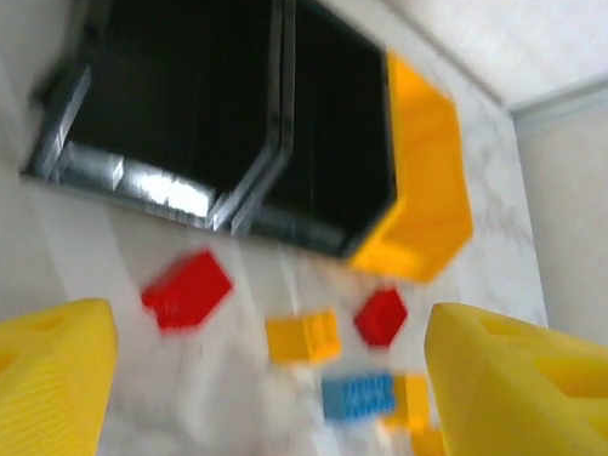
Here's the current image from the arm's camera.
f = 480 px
Q: Which way, and how far, should the hand shift sideways to be centered on the red brick at (186,290)?
A: It's 48 mm left.
Q: What's the remaining forward stroke to the red brick at (186,290)?
A: Looks like 131 mm.
